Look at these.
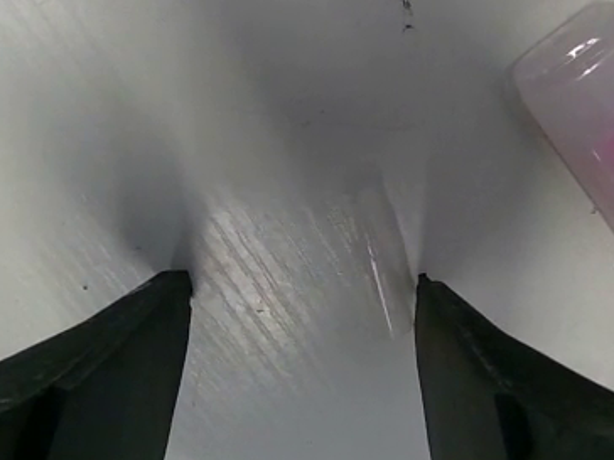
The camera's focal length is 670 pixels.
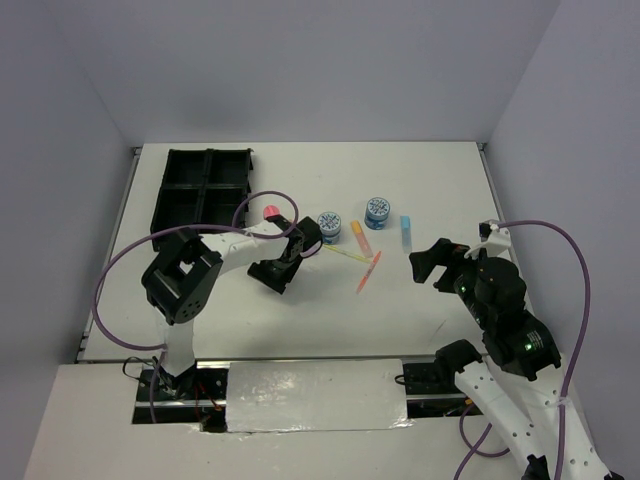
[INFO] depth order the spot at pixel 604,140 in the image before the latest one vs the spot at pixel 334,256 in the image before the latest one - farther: the spot at pixel 334,256 in the image before the latest one
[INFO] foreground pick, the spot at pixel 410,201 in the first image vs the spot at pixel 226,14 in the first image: the spot at pixel 226,14 in the first image
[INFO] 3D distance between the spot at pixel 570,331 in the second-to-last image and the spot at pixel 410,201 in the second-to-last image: 56 millimeters
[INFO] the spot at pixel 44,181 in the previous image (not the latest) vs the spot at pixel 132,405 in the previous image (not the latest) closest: the spot at pixel 132,405 in the previous image (not the latest)
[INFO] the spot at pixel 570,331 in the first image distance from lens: 160 millimeters
